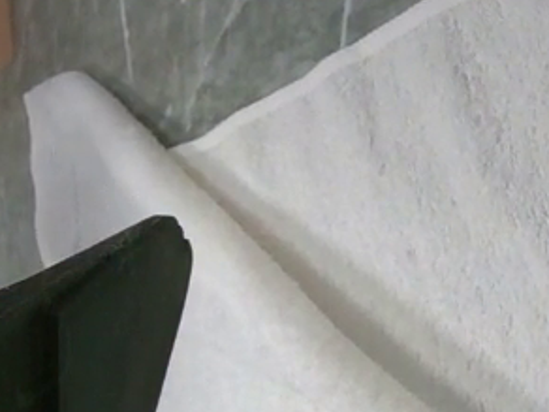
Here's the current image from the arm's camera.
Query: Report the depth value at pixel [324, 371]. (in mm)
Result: approximately 274 mm
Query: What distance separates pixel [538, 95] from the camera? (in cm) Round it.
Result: approximately 21 cm
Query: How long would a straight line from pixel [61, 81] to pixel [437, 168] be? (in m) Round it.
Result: approximately 0.32 m
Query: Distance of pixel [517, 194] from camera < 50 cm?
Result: yes
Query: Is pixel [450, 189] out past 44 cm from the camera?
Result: no
